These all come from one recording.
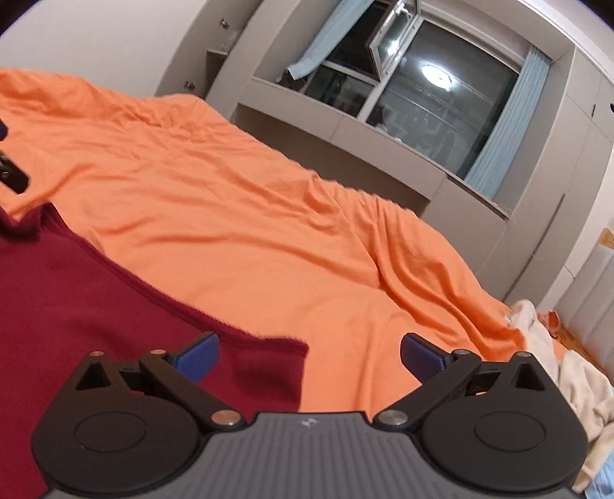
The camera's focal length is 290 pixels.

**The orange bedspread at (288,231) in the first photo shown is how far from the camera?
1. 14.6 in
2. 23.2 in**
2

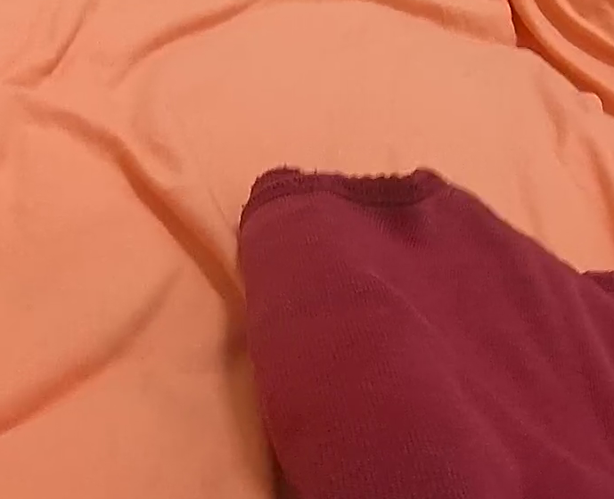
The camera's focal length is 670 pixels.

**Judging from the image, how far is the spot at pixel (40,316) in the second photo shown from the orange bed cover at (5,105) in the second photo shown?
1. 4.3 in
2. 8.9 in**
1

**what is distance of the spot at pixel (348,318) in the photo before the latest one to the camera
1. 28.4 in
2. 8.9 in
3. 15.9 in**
3

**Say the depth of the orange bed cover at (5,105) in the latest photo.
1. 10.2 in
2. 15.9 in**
1

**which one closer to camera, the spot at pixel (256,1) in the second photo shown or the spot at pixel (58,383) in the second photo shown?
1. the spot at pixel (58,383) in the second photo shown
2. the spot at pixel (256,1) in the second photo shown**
1

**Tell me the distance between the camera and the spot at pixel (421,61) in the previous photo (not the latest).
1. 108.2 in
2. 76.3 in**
2

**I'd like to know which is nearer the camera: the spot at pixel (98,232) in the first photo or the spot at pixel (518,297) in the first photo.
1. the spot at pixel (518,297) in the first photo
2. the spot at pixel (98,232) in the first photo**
2

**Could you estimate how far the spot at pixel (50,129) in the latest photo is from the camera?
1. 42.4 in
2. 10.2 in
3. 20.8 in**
2

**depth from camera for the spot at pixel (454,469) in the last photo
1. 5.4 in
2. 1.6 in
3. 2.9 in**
1

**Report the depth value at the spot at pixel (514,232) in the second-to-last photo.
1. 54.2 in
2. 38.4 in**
1

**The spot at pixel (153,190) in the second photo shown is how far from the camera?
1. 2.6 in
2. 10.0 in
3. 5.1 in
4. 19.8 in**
2

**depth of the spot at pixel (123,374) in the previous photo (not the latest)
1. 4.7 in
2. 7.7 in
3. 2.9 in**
3

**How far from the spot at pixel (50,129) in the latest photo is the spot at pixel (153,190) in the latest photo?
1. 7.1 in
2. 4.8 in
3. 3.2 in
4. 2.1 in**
4

